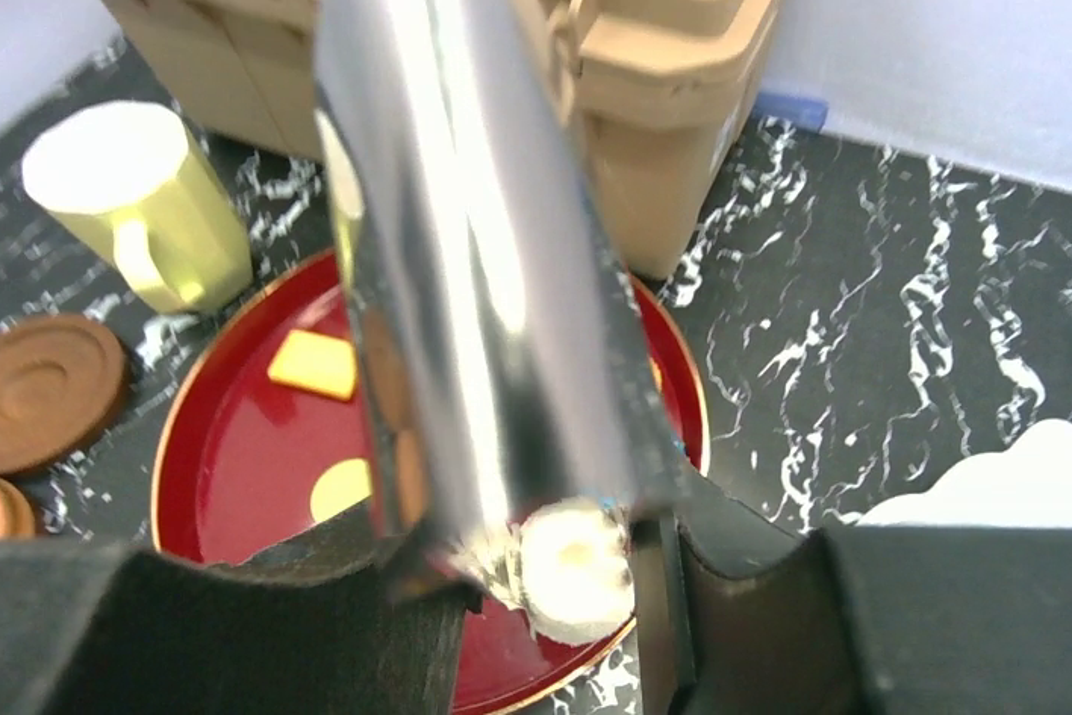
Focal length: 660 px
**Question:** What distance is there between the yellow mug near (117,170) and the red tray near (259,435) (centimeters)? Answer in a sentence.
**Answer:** The direct distance between the yellow mug near (117,170) and the red tray near (259,435) works out to 16.1 centimetres.

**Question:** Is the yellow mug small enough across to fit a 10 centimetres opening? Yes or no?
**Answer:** yes

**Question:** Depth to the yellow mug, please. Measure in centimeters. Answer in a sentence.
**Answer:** The range from the camera to the yellow mug is 34.6 centimetres.

